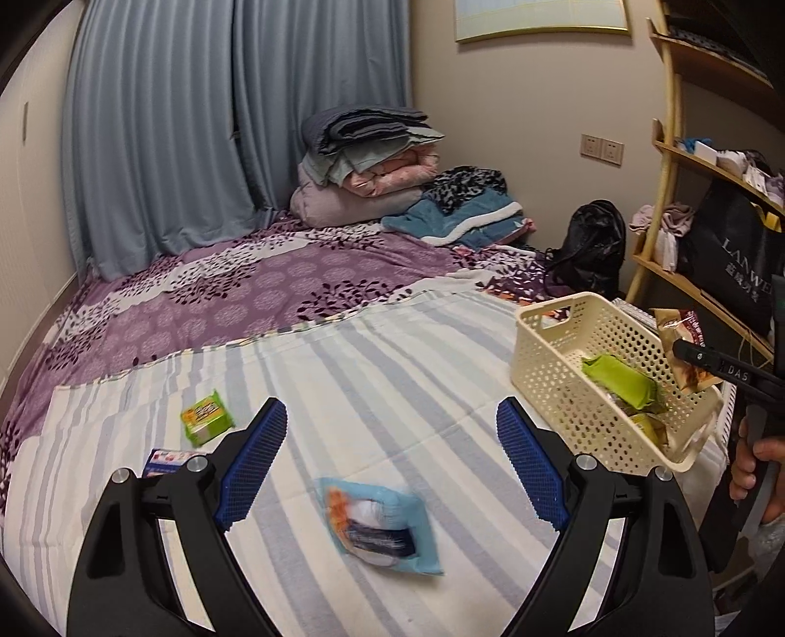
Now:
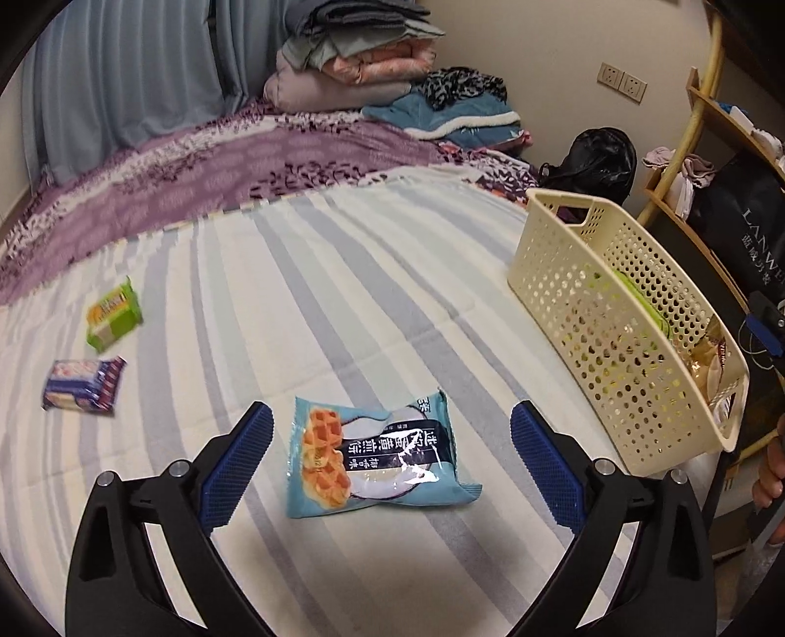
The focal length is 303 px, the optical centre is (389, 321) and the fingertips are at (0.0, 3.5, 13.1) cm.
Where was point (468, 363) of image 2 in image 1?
[482, 444]
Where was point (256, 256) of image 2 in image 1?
[319, 377]
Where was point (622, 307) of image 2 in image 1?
[593, 393]
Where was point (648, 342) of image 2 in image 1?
[612, 416]
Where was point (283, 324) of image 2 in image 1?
[349, 429]
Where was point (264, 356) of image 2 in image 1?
[338, 451]
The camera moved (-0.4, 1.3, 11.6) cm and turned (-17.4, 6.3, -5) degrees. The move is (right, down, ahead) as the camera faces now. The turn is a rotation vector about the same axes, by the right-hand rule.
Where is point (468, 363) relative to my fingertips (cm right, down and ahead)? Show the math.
Match in image 1: (482, 444)
Lens distortion: too large to triangulate
Depth ≈ 23.8 cm
Right of the camera ≈ 6.4 cm
Down from the camera ≈ 3.4 cm
From the fingertips = (right, down, depth) − fingertips = (6.4, 3.4, 23.8) − (0.0, 3.5, 13.1) = (6.4, -0.1, 10.7) cm
Is that point where the fingertips would close? no
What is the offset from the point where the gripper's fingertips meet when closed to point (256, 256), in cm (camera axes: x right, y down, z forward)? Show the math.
Match in image 1: (319, 377)
Lens distortion: too large to triangulate
Depth ≈ 31.1 cm
Right of the camera ≈ -14.9 cm
Down from the camera ≈ -7.3 cm
From the fingertips = (right, down, depth) − fingertips = (-14.9, -7.3, 31.1) − (0.0, 3.5, 13.1) = (-14.9, -10.8, 18.0) cm
Is that point where the fingertips would close? no
